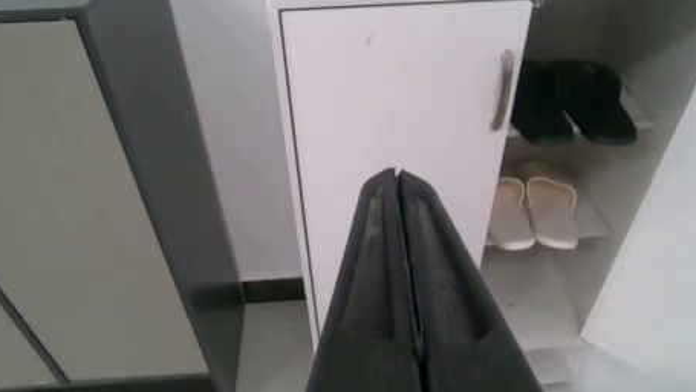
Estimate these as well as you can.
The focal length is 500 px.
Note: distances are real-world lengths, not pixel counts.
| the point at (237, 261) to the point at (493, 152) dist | 25.0in |
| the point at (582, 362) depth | 34.8in |
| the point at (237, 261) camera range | 40.7in |
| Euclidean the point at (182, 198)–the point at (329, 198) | 9.8in |
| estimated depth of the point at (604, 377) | 36.7in |
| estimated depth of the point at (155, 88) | 25.3in |
